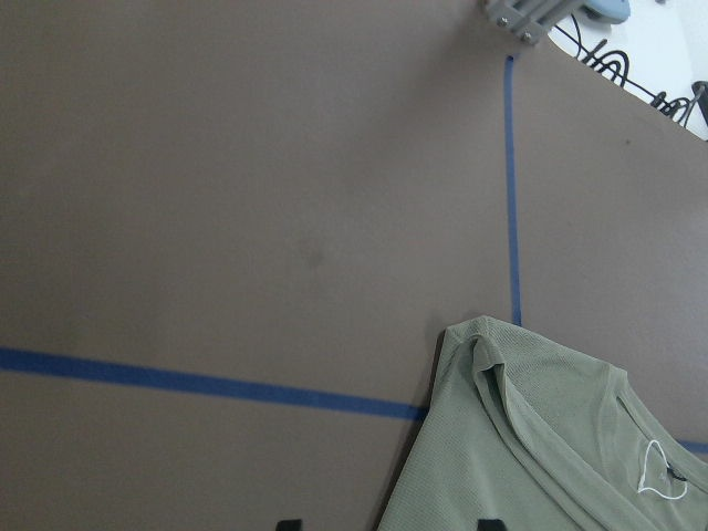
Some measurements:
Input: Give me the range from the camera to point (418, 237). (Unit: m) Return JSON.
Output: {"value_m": 0.368}
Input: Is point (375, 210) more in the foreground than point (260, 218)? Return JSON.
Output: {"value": false}
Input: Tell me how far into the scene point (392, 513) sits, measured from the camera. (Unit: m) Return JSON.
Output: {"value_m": 0.296}
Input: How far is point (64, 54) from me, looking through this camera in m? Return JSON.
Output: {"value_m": 0.274}
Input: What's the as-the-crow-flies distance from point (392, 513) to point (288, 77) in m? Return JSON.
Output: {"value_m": 0.283}
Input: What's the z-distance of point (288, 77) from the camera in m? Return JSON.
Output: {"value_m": 0.347}
